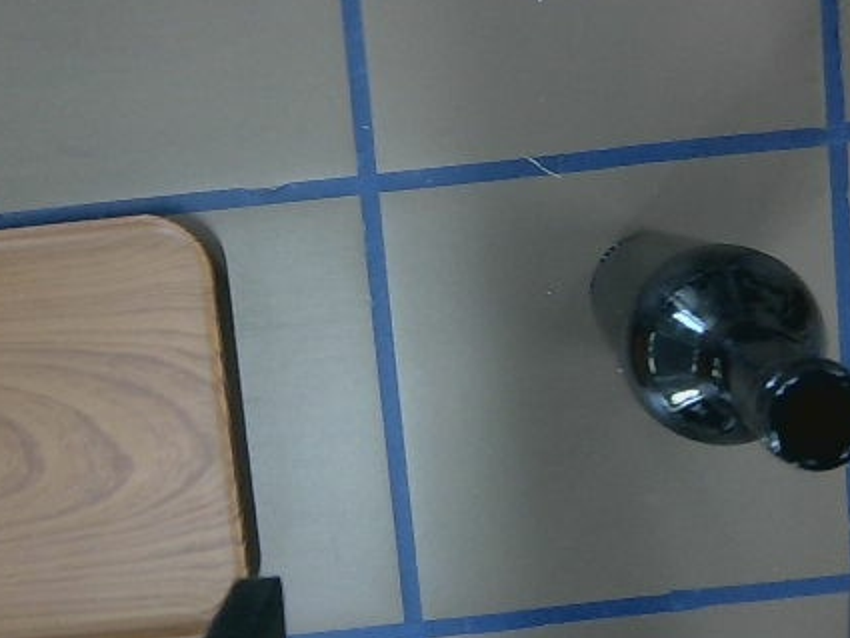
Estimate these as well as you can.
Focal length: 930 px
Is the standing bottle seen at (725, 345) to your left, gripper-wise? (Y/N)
N
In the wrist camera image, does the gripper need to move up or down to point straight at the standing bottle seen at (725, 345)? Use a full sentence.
In the wrist camera frame, the gripper points at the standing bottle seen at (725, 345) by going up.
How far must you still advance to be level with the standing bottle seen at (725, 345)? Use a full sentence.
Depth-wise, along the approach, the standing bottle seen at (725, 345) lies in front of the fingers by 0.147 meters.
